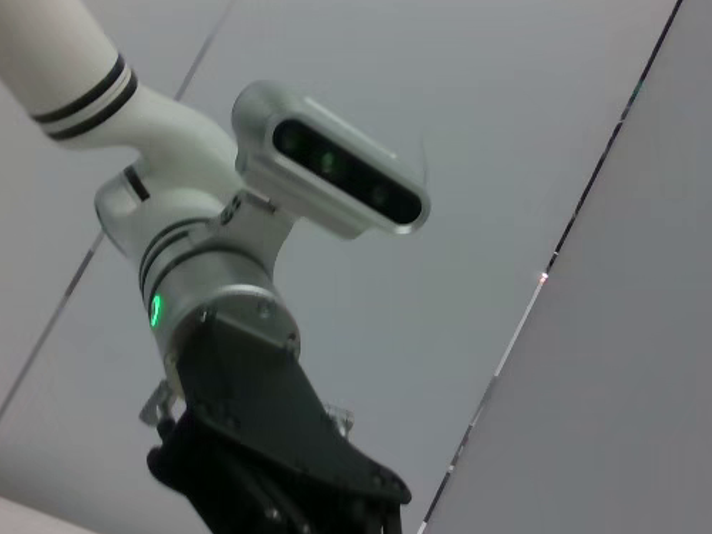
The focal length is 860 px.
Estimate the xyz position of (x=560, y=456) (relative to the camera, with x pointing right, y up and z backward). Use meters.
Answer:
(0.200, -0.185, -0.859)

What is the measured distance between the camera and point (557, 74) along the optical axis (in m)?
0.931

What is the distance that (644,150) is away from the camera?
931mm

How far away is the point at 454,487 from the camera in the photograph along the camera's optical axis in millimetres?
923

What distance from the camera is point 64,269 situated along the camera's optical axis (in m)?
0.778

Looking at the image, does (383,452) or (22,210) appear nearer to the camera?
(22,210)

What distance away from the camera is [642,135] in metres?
0.939

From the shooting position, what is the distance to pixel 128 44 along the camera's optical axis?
30.49 inches

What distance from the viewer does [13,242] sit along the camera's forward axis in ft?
2.490

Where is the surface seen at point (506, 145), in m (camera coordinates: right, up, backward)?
(0.160, 0.129, -0.917)

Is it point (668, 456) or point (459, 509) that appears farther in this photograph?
point (459, 509)

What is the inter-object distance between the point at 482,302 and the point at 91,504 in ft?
1.432

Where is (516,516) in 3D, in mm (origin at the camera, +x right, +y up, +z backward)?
(157, -245, -865)

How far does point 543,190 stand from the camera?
3.076ft

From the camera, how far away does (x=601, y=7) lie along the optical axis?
94.3cm

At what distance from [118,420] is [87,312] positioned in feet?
0.349

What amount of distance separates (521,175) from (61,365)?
0.503 meters

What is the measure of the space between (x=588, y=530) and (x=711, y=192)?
34.7cm

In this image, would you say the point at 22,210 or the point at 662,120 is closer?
the point at 22,210

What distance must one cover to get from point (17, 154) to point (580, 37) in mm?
589

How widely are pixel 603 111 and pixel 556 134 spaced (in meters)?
0.064
